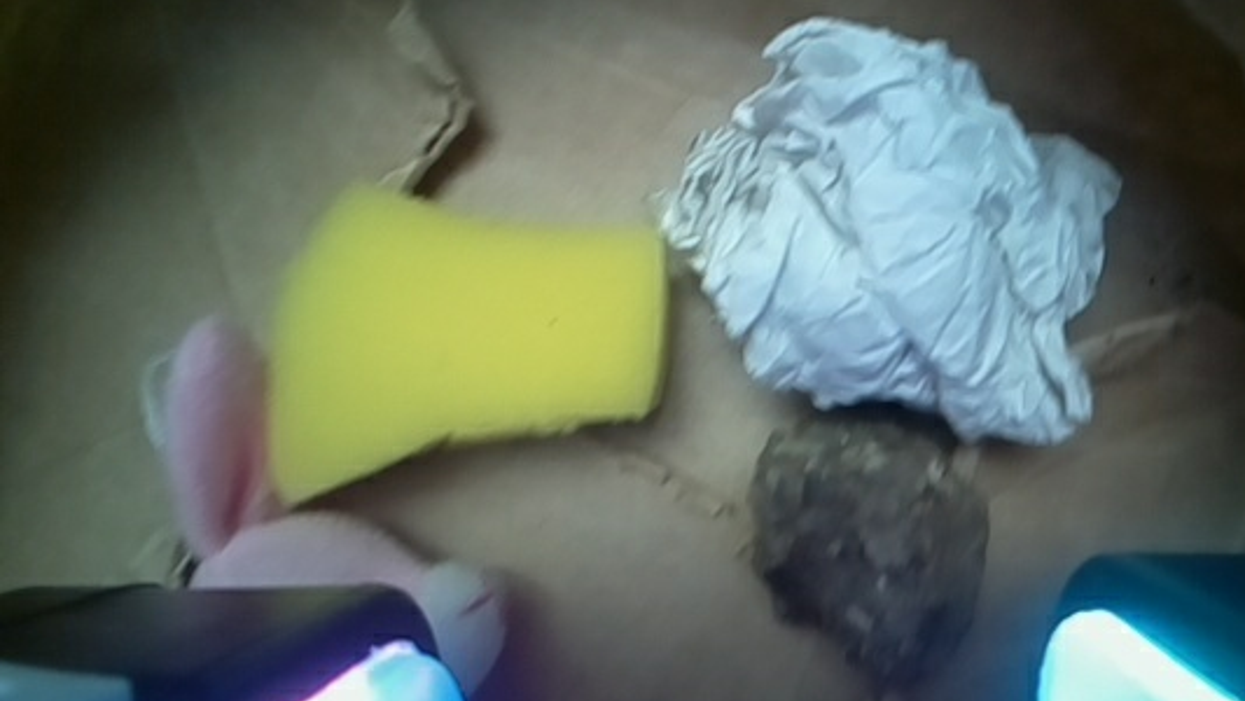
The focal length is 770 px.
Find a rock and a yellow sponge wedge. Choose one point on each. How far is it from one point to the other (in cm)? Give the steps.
Rock: pixel (870, 538), depth ≈ 9.7 cm
Yellow sponge wedge: pixel (433, 328), depth ≈ 10.4 cm
Gap across the image ≈ 6.4 cm
Depth gap = 10.4 - 9.7 = 0.7 cm
Total distance = √(gap across the image² + depth gap²) = √(6.4² + 0.7²) = 6.4 cm
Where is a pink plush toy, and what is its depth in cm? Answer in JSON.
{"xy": [241, 533], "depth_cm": 10.2}
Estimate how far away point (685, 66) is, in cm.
13.3
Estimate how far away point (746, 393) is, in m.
0.128
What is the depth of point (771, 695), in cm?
12.6
